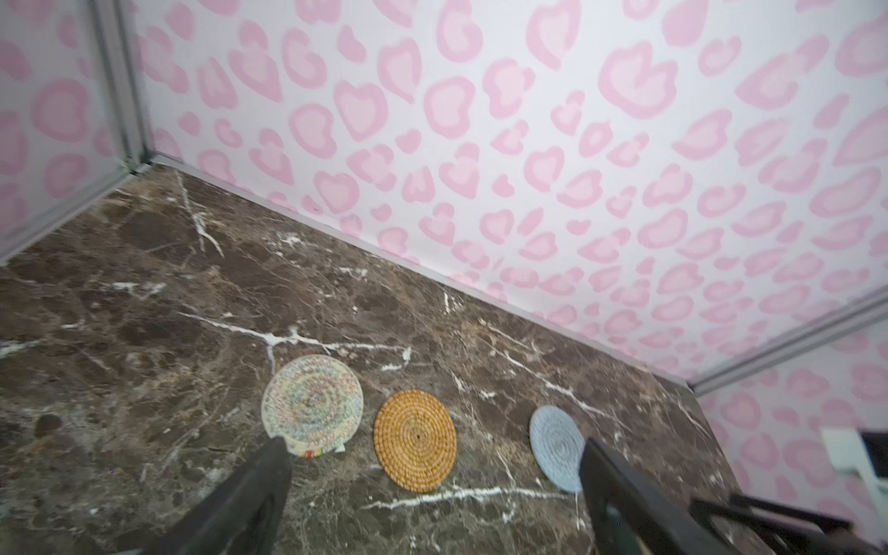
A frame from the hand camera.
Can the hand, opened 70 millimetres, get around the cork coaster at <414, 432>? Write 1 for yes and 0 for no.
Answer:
0
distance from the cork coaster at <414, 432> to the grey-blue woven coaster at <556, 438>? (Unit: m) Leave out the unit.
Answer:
0.225
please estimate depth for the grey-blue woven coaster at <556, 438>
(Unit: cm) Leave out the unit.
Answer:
45.8
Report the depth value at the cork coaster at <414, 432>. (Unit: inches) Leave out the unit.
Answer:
14.8
